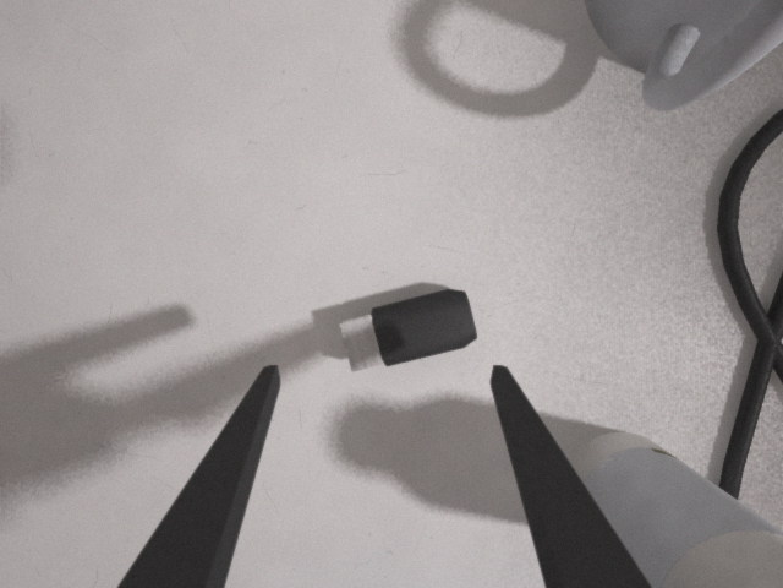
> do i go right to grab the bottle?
yes
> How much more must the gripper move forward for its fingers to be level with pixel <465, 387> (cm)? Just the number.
3.2
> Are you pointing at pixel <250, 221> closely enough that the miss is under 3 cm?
no
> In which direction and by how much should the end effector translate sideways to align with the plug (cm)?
0.9 right
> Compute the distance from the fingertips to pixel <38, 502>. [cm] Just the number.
18.7
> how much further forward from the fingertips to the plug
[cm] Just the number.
3.3
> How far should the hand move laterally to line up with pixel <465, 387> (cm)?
3.4 right
